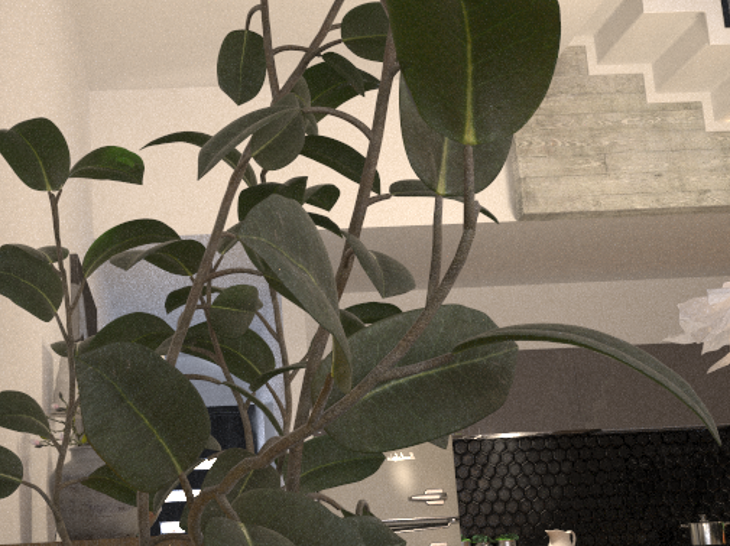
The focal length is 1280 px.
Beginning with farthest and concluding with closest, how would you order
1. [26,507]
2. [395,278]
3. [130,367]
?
1. [26,507]
2. [395,278]
3. [130,367]

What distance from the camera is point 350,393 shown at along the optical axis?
3.55 ft

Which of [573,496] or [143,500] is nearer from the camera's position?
[143,500]

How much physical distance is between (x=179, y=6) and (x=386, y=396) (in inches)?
193

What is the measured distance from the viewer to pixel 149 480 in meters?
1.17

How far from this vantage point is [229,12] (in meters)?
5.91

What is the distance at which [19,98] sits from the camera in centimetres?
333

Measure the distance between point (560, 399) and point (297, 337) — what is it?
1762mm

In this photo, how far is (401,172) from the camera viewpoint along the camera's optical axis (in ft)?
22.7

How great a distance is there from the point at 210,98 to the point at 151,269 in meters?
1.18

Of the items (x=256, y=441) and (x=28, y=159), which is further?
(x=256, y=441)

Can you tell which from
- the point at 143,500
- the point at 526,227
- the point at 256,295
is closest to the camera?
the point at 143,500

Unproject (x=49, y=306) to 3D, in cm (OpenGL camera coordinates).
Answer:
(-62, -7, -248)

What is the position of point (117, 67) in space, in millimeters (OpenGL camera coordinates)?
(-1265, 1058, -6461)

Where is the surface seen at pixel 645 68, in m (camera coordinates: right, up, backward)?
(1.48, 1.09, -7.02)

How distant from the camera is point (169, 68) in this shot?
6546 mm

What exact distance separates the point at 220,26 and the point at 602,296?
3.89 metres

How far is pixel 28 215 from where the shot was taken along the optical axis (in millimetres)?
3430

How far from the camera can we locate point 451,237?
285 inches

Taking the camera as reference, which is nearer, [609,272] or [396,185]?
[396,185]

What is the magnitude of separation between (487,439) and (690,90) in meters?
2.77

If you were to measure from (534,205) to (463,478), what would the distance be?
2.43 meters

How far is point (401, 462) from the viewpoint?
7773 mm
